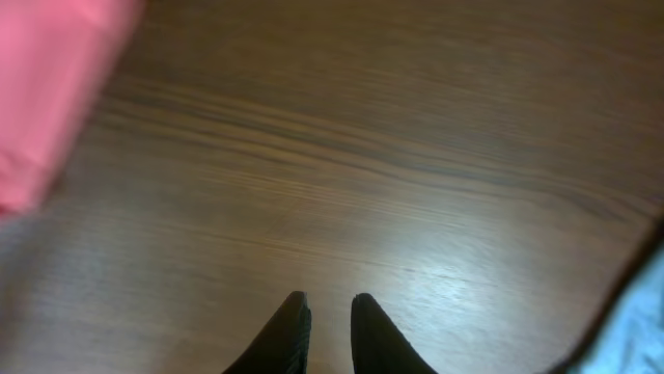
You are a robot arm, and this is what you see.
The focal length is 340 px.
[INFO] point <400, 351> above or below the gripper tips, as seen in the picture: Below
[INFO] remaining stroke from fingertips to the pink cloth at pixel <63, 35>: 0.16 meters
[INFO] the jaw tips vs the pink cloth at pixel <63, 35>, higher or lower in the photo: Lower
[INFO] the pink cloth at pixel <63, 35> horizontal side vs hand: Left
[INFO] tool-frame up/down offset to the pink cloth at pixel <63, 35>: Up by 0.07 meters
